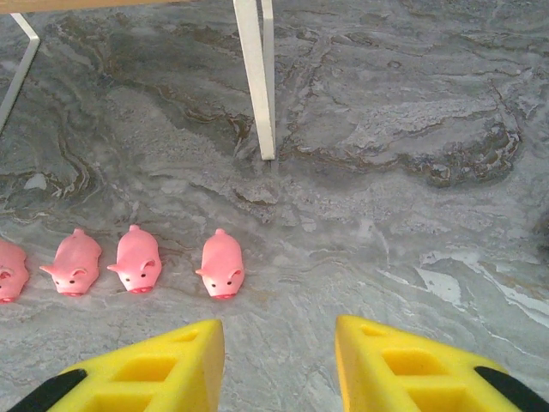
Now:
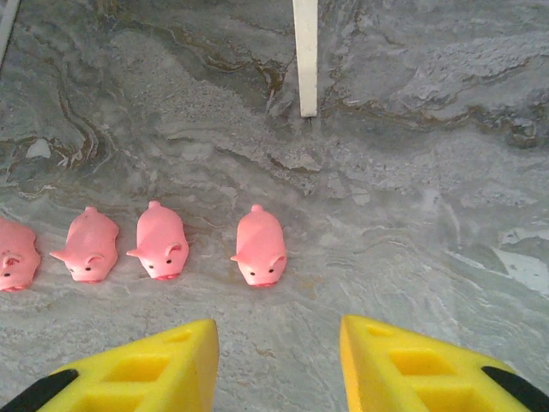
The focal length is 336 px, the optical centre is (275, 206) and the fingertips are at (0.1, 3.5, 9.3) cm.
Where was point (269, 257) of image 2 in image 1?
[228, 270]
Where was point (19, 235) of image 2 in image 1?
[12, 253]
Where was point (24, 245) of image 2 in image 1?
[16, 261]
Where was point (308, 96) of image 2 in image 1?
[266, 143]
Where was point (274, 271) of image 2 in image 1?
[232, 284]
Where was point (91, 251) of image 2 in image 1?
[76, 266]
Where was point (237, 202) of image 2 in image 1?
[205, 228]
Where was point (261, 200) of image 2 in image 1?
[225, 227]
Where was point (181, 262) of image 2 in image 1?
[154, 276]
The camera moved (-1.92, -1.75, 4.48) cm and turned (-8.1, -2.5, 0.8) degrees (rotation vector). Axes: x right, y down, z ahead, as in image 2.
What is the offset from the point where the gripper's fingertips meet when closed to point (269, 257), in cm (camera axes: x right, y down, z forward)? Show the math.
In image 1: (228, 270)
Lens distortion: small
Corrected for the turn = (228, 270) rotated by (8.1, 2.5, -0.8) degrees = (244, 222)
Shift in y = 222 - 257 = -35 px
Pixels from centre = 222 - 206 = 16 px
Depth = (focal length * move down - pixels from centre * move ahead) / shift = (336 * (-1.75) - 16 * 4.48) / (-35) = (-588 - 71.68) / (-35) = -659.68 / (-35) = 18.8 cm
Right of the camera = (x - centre x) * depth / focal length = (269 - 275) * 18.8 / 336 = -0.3 cm
Down from the camera = (y - centre y) * depth / focal length = (257 - 206) * 18.8 / 336 = 2.9 cm
From the fingertips = (right, down, depth) - fingertips = (-0.3, 2.9, 18.8) - (0.1, 3.5, 9.3) = (-0.4, -0.6, 9.5) cm
If I closed now, would that point be between the fingertips? no
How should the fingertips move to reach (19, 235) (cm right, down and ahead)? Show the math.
In image 1: (12, 253)
Lens distortion: small
Corrected for the turn = (12, 253) rotated by (8.1, 2.5, -0.8) degrees = (38, 208)
Shift in y = 208 - 235 = -27 px
Pixels from centre = 208 - 206 = 2 px
Depth = (focal length * move down - pixels from centre * move ahead) / shift = (336 * (-1.75) - 2 * 4.48) / (-27) = (-588 - 8.96) / (-27) = -596.96 / (-27) = 22.1 cm
Right of the camera ≈ -17.1 cm
Down from the camera ≈ 1.9 cm
From the fingertips = (right, down, depth) - fingertips = (-17.1, 1.9, 22.1) - (0.1, 3.5, 9.3) = (-17.2, -1.6, 12.8) cm
If I closed now, would that point be between the fingertips? no
